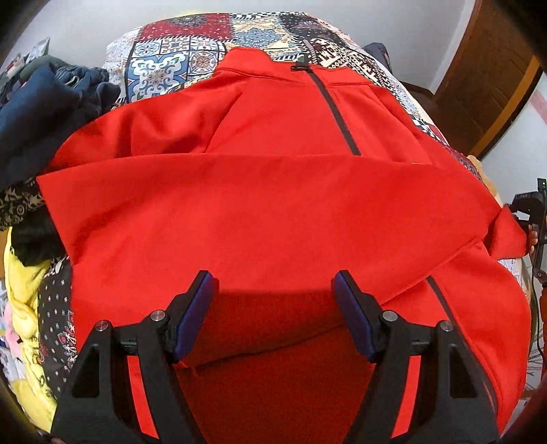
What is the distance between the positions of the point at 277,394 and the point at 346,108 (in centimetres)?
26.4

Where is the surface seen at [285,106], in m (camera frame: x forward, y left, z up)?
(0.193, -0.012, 0.117)

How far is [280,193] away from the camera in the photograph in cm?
14.9

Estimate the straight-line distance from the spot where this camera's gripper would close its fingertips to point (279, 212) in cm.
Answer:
4.2

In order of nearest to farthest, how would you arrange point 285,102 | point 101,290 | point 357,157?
point 101,290 → point 357,157 → point 285,102

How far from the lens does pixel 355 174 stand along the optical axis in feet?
0.519

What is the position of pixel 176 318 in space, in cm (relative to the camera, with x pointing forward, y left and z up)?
(7.0, 3.9, -3.9)

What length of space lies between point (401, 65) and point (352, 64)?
147.2 cm

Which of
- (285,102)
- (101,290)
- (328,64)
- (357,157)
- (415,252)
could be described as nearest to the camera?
(101,290)

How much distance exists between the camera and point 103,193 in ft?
0.389

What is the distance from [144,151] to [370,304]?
0.186 metres

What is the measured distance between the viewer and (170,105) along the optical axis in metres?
0.161

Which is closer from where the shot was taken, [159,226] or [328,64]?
[159,226]

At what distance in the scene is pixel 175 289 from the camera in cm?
11.1

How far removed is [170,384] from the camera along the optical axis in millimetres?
40

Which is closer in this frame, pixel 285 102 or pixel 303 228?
pixel 303 228

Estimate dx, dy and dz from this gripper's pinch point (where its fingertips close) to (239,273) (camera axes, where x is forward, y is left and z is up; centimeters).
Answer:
(-1.1, 2.0, 0.4)

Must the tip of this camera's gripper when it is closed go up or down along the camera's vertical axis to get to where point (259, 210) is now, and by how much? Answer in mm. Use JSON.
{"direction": "up", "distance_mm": 41}

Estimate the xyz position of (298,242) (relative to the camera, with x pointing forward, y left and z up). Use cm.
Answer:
(13.2, -1.6, -1.4)

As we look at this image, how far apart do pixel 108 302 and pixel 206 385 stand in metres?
0.083

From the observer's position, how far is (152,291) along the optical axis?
10.9cm

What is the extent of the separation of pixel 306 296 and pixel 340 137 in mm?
152

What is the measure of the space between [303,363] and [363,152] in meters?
0.186

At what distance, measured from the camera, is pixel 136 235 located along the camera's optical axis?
12.5cm

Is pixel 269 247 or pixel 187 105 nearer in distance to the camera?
pixel 269 247

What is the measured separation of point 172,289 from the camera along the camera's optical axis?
0.363 feet

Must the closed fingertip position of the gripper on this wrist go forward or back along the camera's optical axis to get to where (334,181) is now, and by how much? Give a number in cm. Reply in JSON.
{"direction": "forward", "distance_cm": 2.4}
